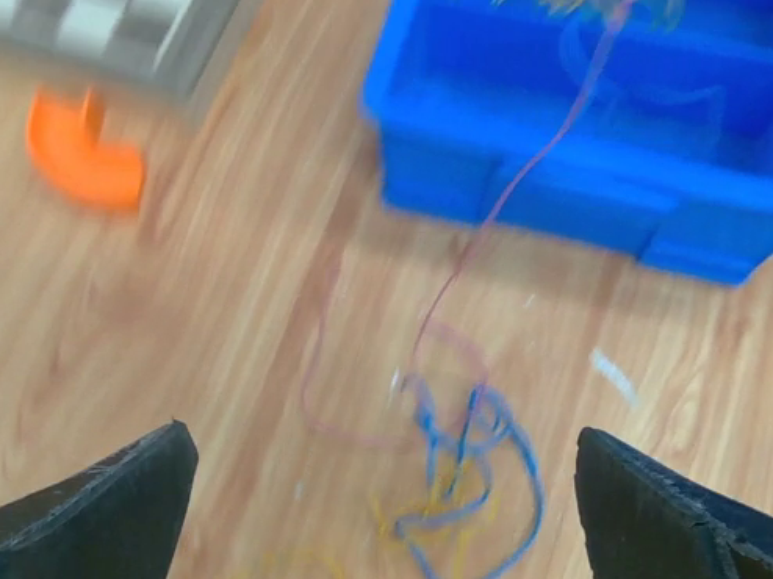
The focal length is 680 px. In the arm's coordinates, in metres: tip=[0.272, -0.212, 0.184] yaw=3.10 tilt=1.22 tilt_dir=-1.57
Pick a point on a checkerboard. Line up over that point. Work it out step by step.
Checkerboard: at (133, 28)
Spot straight below the gripper: (422, 519)
Error right in the picture ≈ -0.154 m
Error up in the picture ≈ 0.259 m
Picture right, in the arm's axes = (cos(yaw), sin(yaw)) = (cos(3.10), sin(3.10)) = (-0.999, 0.042)
Picture up, in the arm's axes = (-sin(yaw), cos(yaw)) = (-0.042, -0.999)
Move = error right × picture right + error up × picture up = -0.154 × (-0.999, 0.042) + 0.259 × (-0.042, -0.999) = (0.143, -0.265) m
Target = tip + move = (0.272, -0.212) + (0.143, -0.265) = (0.415, -0.477) m
Distance to move = √(0.143² + (-0.265)²) = 0.301 m
Lined up already (within 0.02 m)? 0.301 ≥ 0.02, so no
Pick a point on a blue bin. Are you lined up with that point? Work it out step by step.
Blue bin: at (742, 102)
Spot straight below the gripper: (422, 519)
Error right in the picture ≈ 0.159 m
Error up in the picture ≈ 0.195 m
Picture right, in the arm's axes = (cos(yaw), sin(yaw)) = (cos(3.10), sin(3.10)) = (-0.999, 0.042)
Picture up, in the arm's axes = (-sin(yaw), cos(yaw)) = (-0.042, -0.999)
Move = error right × picture right + error up × picture up = 0.159 × (-0.999, 0.042) + 0.195 × (-0.042, -0.999) = (-0.167, -0.188) m
Target = tip + move = (0.272, -0.212) + (-0.167, -0.188) = (0.105, -0.400) m
Distance to move = √((-0.167)² + (-0.188)²) = 0.251 m
Lined up (within 0.02 m)? 0.251 ≥ 0.02, so no
